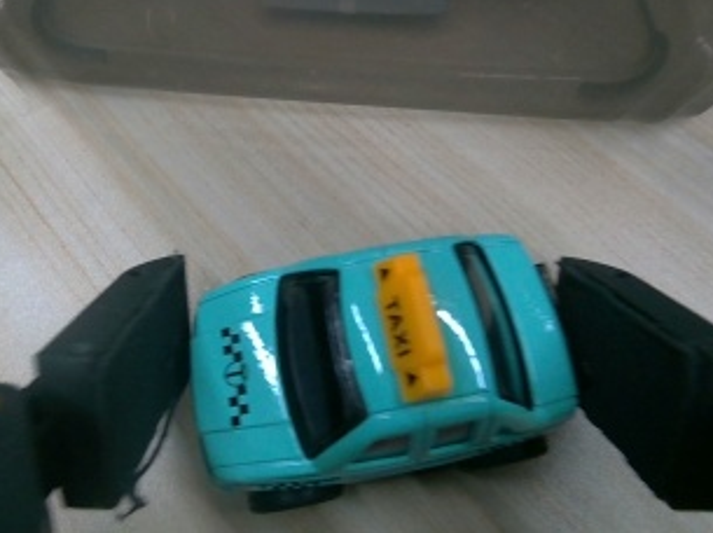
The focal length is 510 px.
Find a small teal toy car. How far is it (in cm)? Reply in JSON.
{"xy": [384, 363], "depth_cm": 7.3}
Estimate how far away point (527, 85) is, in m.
0.13
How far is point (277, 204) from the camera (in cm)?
12.0
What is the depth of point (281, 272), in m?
0.08
